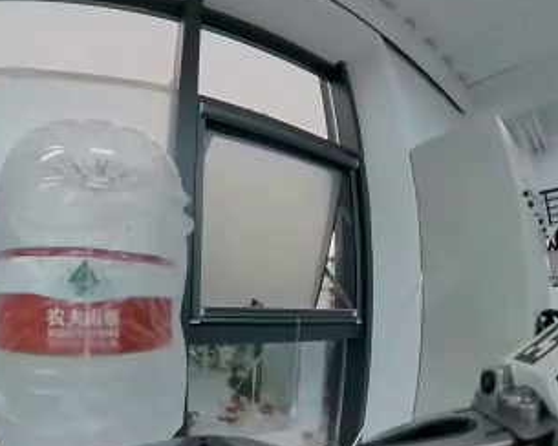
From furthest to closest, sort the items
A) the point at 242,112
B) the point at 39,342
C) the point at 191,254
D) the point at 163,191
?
the point at 242,112, the point at 191,254, the point at 163,191, the point at 39,342

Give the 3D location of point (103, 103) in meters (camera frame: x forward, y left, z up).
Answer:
(0.918, 0.618, 0.492)

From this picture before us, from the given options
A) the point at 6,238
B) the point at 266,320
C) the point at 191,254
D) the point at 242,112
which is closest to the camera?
the point at 6,238

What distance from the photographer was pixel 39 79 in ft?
2.615

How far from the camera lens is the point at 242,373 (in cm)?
104.5

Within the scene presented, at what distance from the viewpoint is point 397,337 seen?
1.152 metres

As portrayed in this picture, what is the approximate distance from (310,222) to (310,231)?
4.6cm

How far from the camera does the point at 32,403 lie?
0.472ft

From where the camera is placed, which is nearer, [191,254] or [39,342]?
[39,342]

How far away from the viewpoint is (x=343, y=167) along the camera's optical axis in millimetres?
1508

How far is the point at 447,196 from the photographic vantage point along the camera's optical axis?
115.4 cm

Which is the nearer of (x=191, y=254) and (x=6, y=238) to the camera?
(x=6, y=238)

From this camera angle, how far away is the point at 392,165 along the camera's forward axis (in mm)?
1404

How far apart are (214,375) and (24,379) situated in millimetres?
940

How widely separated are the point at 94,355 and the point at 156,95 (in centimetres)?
112.4

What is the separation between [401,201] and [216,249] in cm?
87.1

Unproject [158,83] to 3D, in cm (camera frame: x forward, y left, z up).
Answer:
(107.7, 45.9, 60.5)

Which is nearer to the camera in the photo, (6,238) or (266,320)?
(6,238)

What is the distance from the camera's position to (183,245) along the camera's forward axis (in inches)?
13.47

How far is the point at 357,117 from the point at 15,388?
5.916 feet

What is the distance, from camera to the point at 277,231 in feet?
4.196

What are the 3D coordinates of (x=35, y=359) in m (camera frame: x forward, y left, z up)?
(0.158, 0.209, -0.108)

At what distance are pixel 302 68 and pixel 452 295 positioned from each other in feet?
4.794
